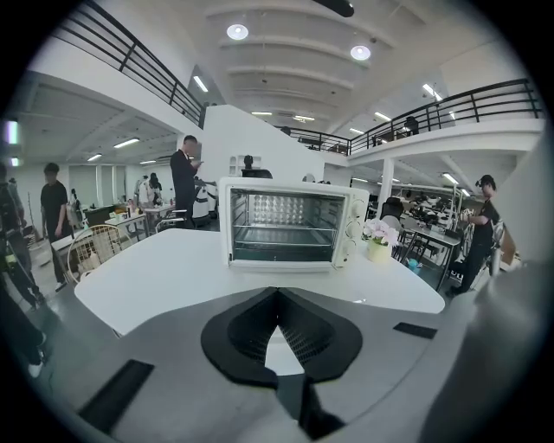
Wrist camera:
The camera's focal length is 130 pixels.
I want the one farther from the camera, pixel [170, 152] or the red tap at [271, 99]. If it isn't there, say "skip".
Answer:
skip
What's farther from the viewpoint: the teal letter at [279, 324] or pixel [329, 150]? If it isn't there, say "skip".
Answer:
skip
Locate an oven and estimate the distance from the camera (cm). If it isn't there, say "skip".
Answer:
[289, 231], 56.9 cm
